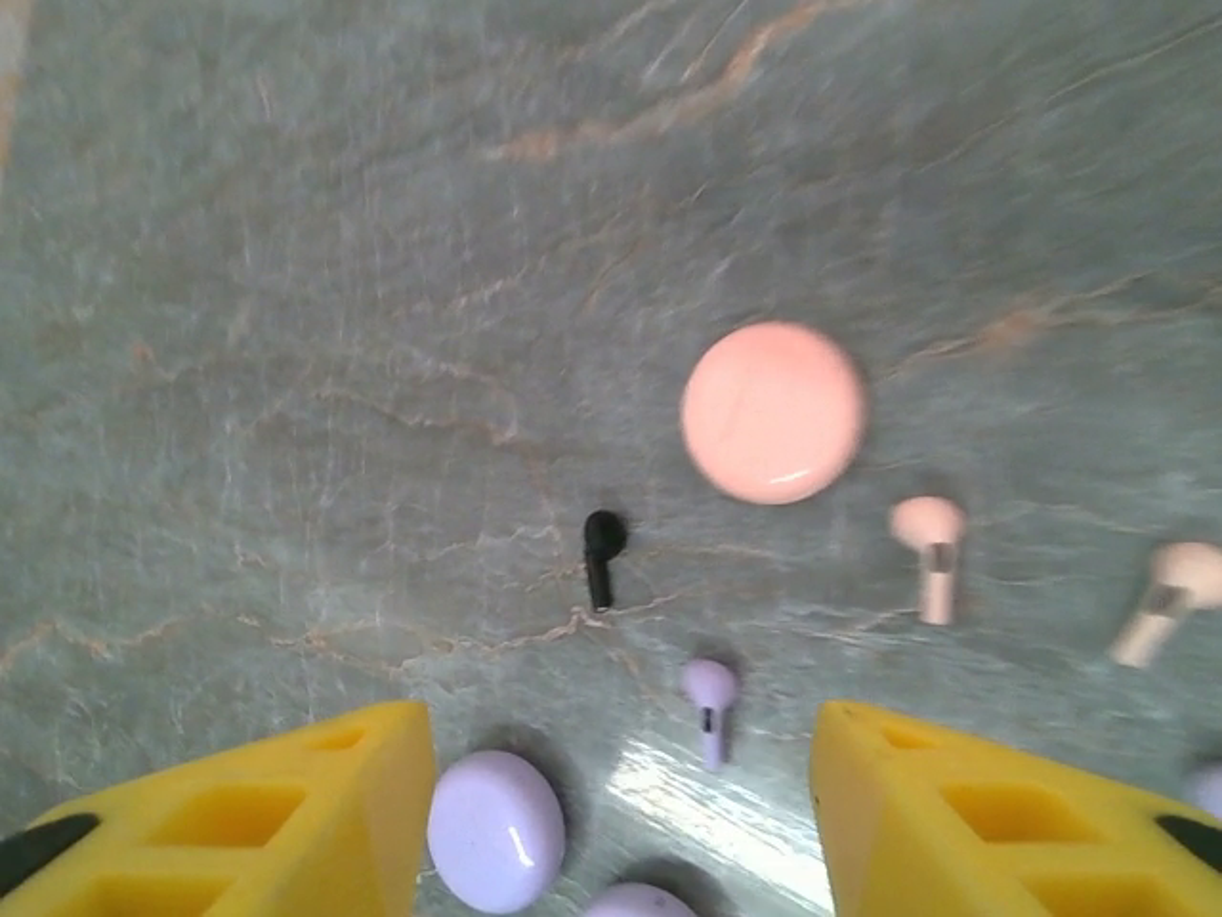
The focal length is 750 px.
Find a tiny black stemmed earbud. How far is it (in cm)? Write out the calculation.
Position in the image: (602, 554)
Opposite edges: (605, 511), (605, 610)
Size in the image = 610 - 511 = 99 px
Actual size ≈ 3.2 cm
Depth = focal length · actual size / size in the image = 750 · 3.2 / 99 = 24.2 cm
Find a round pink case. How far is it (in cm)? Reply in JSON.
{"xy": [774, 411], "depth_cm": 19.8}
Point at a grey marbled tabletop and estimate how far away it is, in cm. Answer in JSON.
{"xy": [287, 287], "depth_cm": 31.7}
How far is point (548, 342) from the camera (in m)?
0.254
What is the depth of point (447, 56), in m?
0.281
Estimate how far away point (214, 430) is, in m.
0.336
